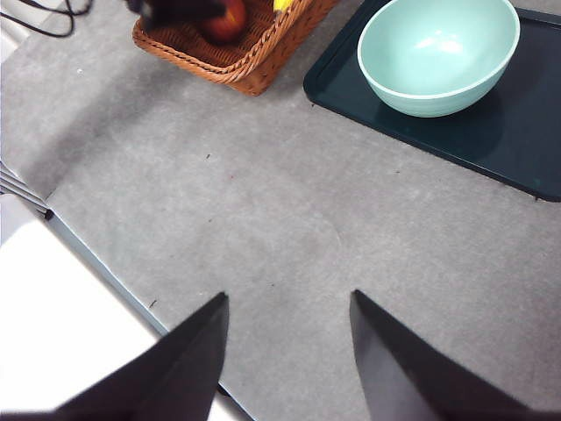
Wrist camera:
[request] How should the jaws travel relative to themselves to get to the bowl near (438, 52)? Answer in a sentence.
[reply] 14.0 centimeters right, 7.5 centimeters up and 29.2 centimeters forward to get there.
